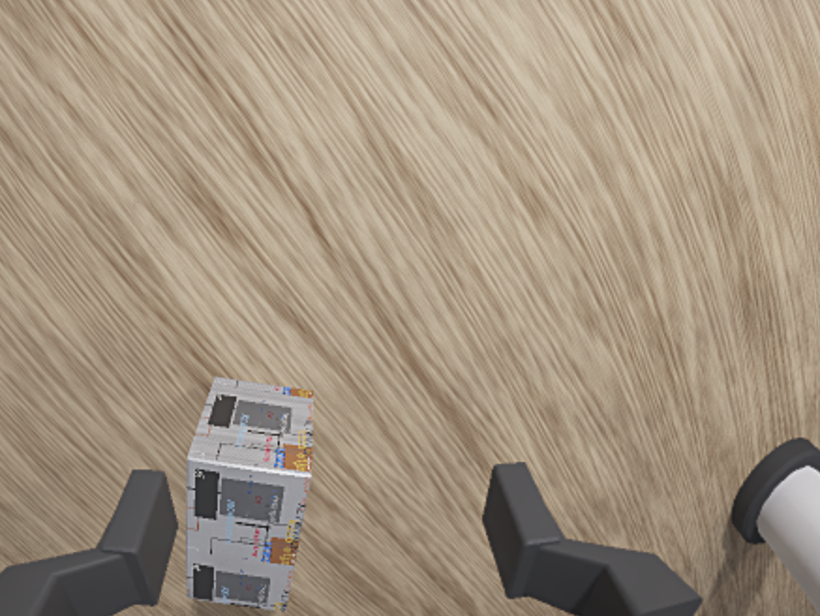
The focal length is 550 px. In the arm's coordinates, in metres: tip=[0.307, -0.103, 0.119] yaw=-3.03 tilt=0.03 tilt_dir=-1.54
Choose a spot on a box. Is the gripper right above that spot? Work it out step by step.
Box: pixel (248, 492)
Where the gripper would land: (324, 279)
Error right in the image ~ -0.031 m
Error up in the image ~ -0.064 m
Image right, in the arm's axes = (cos(yaw), sin(yaw)) = (cos(-3.03), sin(-3.03)) = (-0.994, -0.111)
Image up, in the arm's axes = (-sin(yaw), cos(yaw)) = (0.111, -0.994)
Move = error right * image right + error up * image up = -0.031 * (-0.994, -0.111) + (-0.064) * (0.111, -0.994) = (0.024, 0.067) m
Target = tip + move = (0.307, -0.103) + (0.024, 0.067) = (0.331, -0.036) m
Length of the move = sqrt(0.024**2 + 0.067**2) = 0.071 m
Lined up (within 0.02 m)? 0.071 >= 0.02, so no
